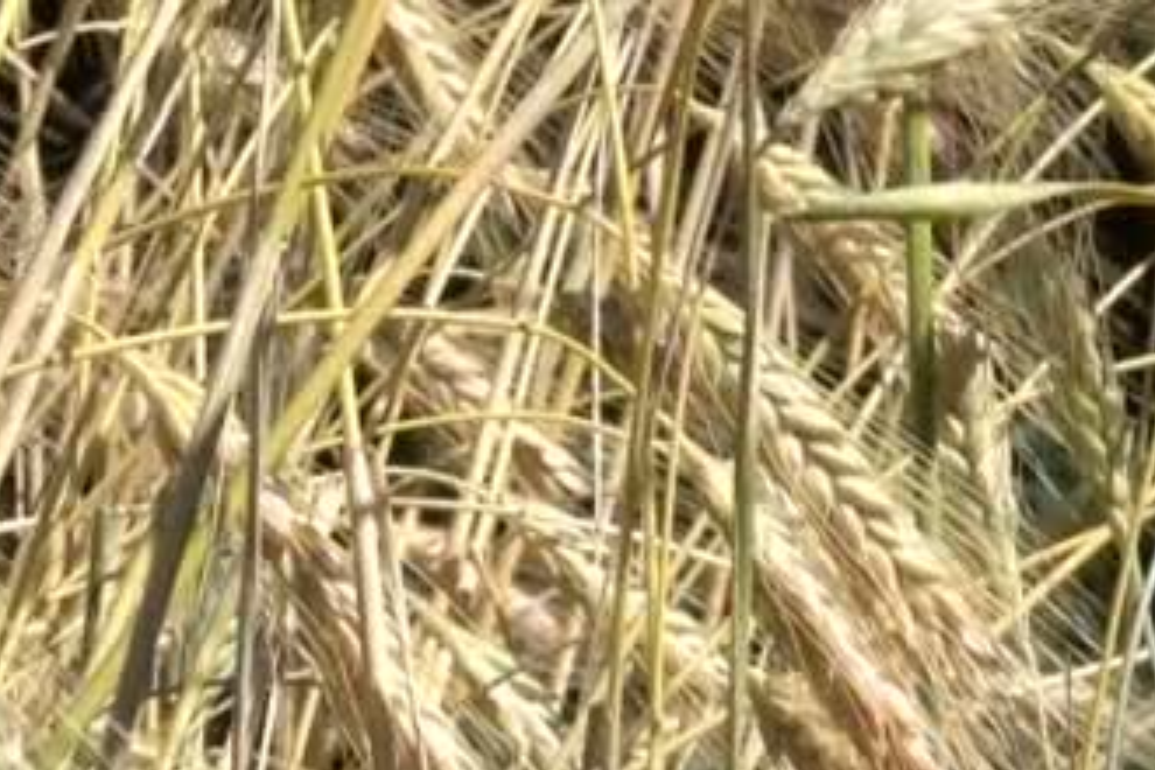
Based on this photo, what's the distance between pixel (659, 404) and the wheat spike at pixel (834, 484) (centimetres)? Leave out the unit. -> 3
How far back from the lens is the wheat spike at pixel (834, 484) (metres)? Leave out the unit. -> 0.90
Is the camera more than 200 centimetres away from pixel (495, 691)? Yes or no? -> No.
